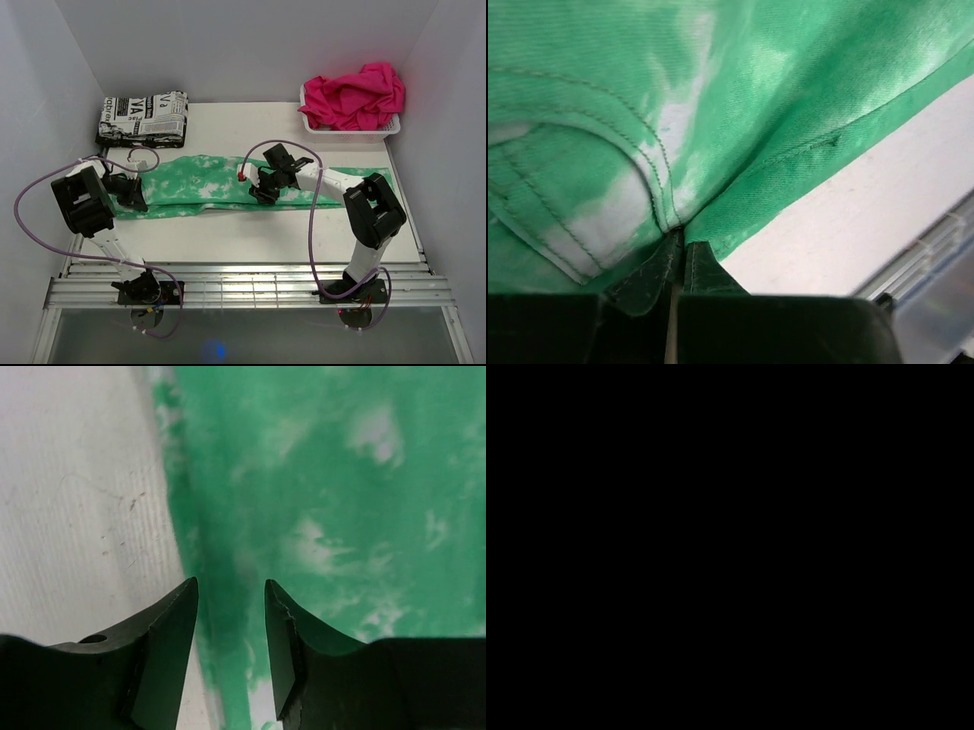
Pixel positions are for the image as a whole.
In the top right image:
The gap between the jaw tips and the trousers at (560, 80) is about 3.2in.
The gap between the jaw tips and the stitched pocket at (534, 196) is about 2.6in.
